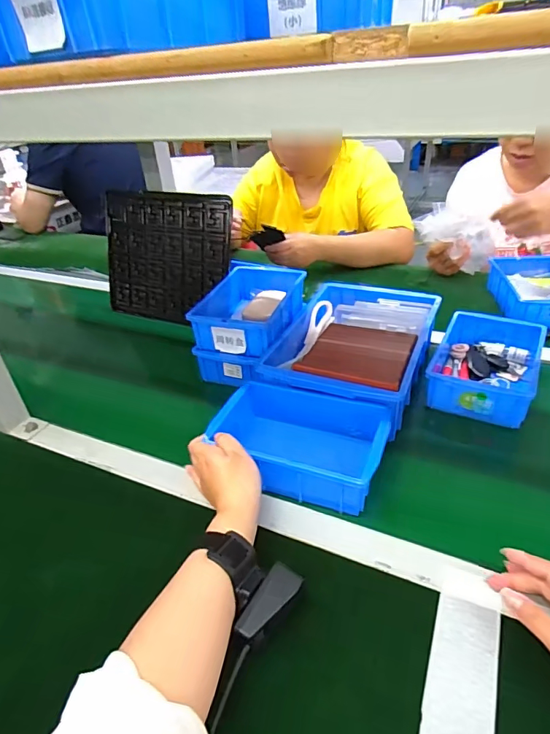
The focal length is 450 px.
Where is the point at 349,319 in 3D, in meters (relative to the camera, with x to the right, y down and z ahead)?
(0.119, -0.075, 0.720)

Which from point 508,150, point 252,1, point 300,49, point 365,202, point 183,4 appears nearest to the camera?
point 300,49

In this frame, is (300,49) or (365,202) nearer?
(300,49)

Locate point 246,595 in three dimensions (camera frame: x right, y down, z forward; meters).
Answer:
(-0.025, 0.201, 0.397)

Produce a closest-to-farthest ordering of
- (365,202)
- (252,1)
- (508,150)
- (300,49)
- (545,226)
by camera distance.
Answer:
(300,49) < (252,1) < (545,226) < (508,150) < (365,202)

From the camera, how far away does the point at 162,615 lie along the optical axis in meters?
0.35

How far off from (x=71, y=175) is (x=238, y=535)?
1563mm

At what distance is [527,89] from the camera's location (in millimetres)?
957

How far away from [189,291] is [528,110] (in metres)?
0.83

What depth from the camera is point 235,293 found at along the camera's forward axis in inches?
31.97

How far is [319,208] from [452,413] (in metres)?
0.75

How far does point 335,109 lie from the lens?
122.1 centimetres

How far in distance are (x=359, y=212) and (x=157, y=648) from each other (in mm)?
1068

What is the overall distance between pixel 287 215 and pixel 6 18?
3.018ft

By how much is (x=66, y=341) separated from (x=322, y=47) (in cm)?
158.6

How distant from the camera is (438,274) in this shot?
101.7 centimetres

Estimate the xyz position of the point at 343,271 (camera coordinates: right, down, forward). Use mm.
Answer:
(160, -224, 1058)

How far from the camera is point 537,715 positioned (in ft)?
1.11

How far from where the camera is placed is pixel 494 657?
37.7 centimetres

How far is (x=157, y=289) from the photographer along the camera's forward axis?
36.05 inches

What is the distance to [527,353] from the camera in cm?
70.6

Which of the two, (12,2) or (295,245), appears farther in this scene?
(295,245)

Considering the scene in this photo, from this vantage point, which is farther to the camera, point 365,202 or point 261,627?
point 365,202
